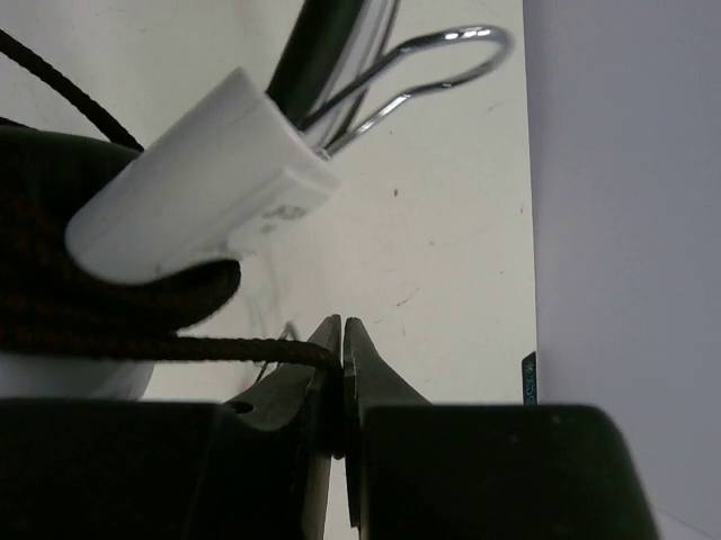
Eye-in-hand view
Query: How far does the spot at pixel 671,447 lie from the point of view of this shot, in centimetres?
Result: Maybe 52 centimetres.
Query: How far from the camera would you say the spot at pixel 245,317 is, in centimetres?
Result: Looks like 35 centimetres.
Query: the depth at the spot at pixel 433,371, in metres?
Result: Somewhere near 0.50 metres.
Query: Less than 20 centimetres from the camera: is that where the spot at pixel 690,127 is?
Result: No
